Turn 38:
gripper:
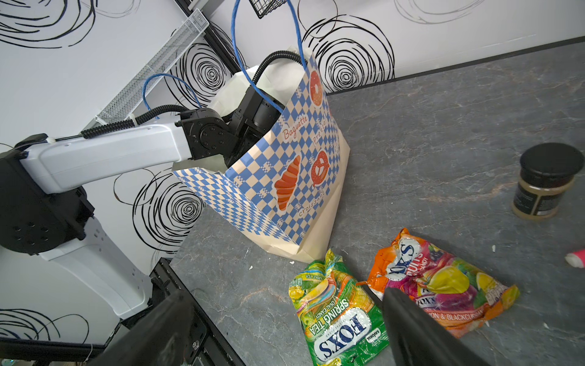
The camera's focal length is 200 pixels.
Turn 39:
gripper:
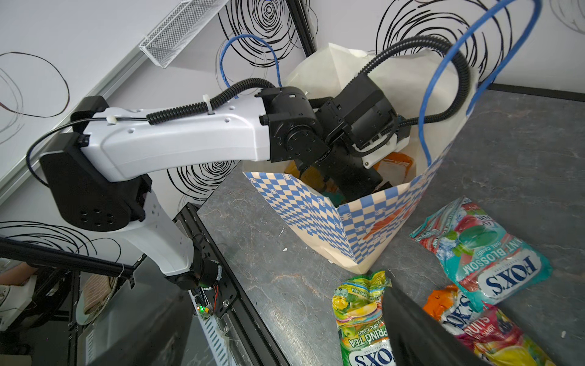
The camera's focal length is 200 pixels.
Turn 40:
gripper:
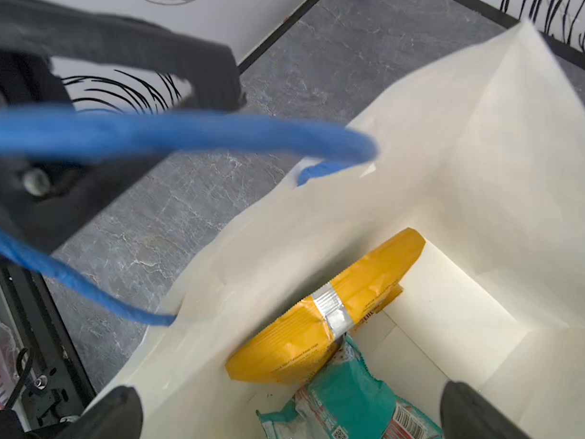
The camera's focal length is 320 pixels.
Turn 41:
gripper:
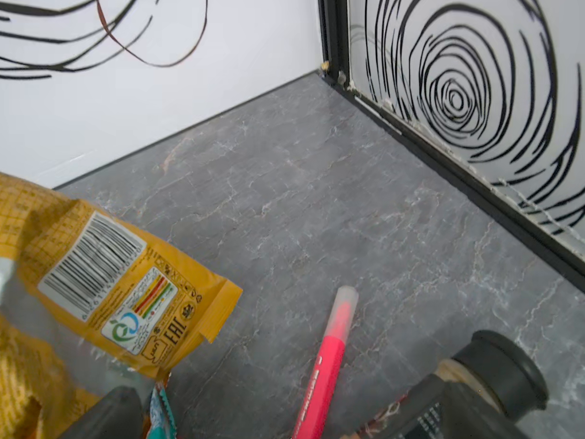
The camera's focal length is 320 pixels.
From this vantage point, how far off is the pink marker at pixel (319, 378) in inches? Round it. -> 8 inches
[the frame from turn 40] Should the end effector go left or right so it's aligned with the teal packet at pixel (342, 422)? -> Right
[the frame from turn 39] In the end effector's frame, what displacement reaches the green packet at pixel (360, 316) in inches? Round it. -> 5 inches right, 10 inches down, 6 inches forward
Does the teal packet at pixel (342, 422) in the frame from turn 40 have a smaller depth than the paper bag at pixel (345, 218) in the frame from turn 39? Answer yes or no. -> No
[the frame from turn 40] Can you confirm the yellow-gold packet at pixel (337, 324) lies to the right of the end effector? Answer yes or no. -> Yes
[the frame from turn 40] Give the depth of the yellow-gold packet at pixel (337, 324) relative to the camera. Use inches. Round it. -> 9 inches
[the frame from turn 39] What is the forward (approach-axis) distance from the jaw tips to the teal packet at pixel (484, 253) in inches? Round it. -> 6 inches
